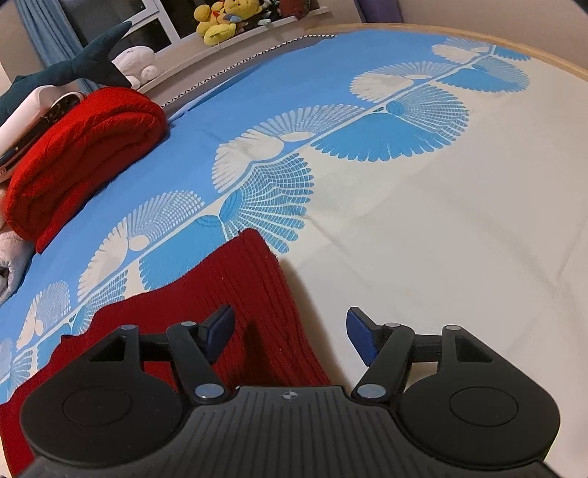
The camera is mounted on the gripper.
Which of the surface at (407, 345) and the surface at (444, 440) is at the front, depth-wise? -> surface at (444, 440)
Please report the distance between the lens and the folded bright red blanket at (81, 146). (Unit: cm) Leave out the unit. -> 51.9
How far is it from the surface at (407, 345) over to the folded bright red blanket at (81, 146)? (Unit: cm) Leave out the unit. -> 78.4
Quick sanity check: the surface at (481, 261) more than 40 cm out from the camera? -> no
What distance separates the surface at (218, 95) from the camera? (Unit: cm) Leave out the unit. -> 75.6
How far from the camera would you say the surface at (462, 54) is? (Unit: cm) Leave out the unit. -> 45.9
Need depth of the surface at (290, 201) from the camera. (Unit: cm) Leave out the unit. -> 30.6
